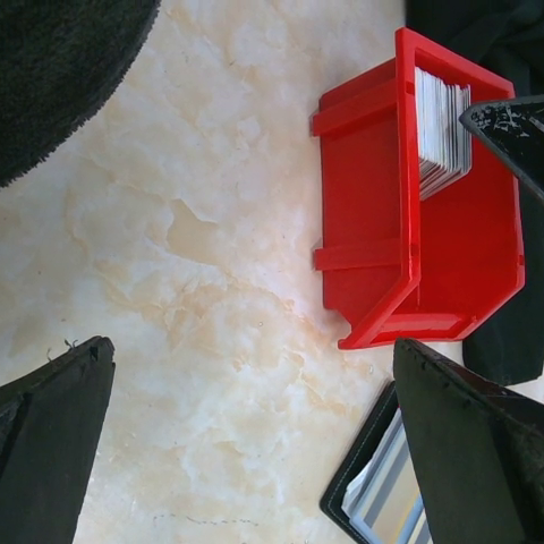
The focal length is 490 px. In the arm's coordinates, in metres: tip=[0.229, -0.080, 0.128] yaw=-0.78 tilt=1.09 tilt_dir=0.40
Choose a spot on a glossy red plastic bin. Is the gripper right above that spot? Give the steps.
Glossy red plastic bin: at (396, 263)
Where the gripper would land: (110, 326)
Gap right in the picture ≈ 0.129 m
Gap up in the picture ≈ 0.035 m
Picture right, in the arm's axes = (cos(yaw), sin(yaw)) = (cos(-0.78), sin(-0.78)) = (0.711, -0.703)
Picture up, in the arm's axes = (-sin(yaw), cos(yaw)) = (0.703, 0.711)
Move = gap right × picture right + gap up × picture up = 0.129 × (0.711, -0.703) + 0.035 × (0.703, 0.711) = (0.116, -0.066) m
Target = tip + move = (0.229, -0.080) + (0.116, -0.066) = (0.345, -0.146) m
Distance to move = √(0.116² + (-0.066)²) = 0.133 m
Lined up (within 0.02 m)? 0.133 ≥ 0.02, so no
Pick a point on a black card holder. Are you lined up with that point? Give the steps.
Black card holder: at (359, 456)
Where the gripper would land: (110, 326)
Gap right in the picture ≈ 0.171 m
Gap up in the picture ≈ -0.087 m
Picture right, in the arm's axes = (cos(yaw), sin(yaw)) = (cos(-0.78), sin(-0.78)) = (0.711, -0.703)
Picture up, in the arm's axes = (-sin(yaw), cos(yaw)) = (0.703, 0.711)
Move = gap right × picture right + gap up × picture up = 0.171 × (0.711, -0.703) + (-0.087) × (0.703, 0.711) = (0.060, -0.182) m
Target = tip + move = (0.229, -0.080) + (0.060, -0.182) = (0.289, -0.262) m
Distance to move = √(0.060² + (-0.182)²) = 0.192 m
Lined up (within 0.02 m)? 0.192 ≥ 0.02, so no
